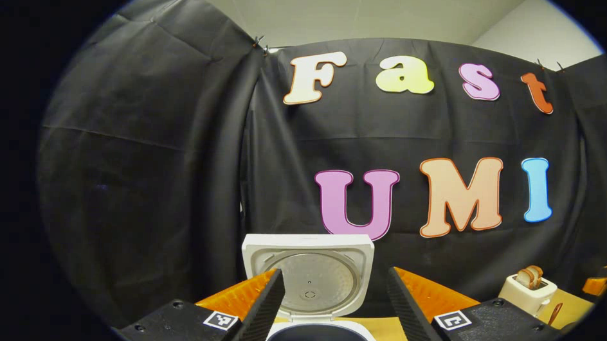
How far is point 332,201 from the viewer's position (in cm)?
69.4

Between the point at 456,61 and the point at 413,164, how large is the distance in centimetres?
56.6

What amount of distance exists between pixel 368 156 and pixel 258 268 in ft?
1.717

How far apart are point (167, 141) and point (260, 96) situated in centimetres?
52.4

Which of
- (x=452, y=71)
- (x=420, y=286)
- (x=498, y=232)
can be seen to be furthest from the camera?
(x=452, y=71)

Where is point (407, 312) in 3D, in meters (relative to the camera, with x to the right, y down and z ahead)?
(0.052, 0.087, 0.074)

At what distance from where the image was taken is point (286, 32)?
3.079 feet

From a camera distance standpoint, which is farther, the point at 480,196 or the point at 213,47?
the point at 213,47

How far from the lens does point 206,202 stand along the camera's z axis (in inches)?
24.27

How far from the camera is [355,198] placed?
669 millimetres

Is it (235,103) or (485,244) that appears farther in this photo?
(235,103)

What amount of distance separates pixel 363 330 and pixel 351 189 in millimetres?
499

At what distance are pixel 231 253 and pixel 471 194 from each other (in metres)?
0.863

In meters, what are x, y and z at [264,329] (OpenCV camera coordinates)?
(-0.028, 0.101, 0.082)

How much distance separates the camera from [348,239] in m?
0.322

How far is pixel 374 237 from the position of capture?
622 mm

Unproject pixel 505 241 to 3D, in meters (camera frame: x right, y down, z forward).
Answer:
(0.720, 0.290, 0.426)

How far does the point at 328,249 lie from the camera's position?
32.1cm

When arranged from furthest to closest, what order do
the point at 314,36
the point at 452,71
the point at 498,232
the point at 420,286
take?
1. the point at 314,36
2. the point at 452,71
3. the point at 498,232
4. the point at 420,286

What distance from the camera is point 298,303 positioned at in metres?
0.352

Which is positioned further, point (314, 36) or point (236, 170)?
point (314, 36)

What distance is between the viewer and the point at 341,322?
345mm

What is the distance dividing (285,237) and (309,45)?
1.041 meters
